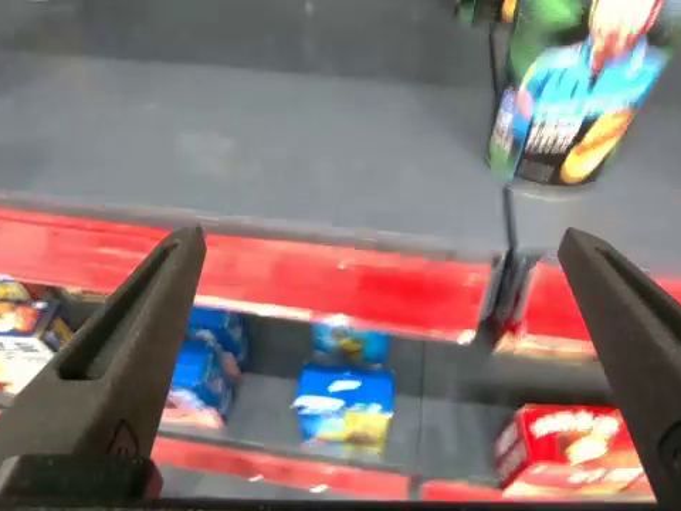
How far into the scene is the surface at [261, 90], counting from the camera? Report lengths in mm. 308 millimetres
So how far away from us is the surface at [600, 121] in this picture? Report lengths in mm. 203 millimetres
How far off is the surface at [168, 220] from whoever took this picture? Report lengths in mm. 240 millimetres
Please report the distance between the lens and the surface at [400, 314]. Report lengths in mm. 235 millimetres
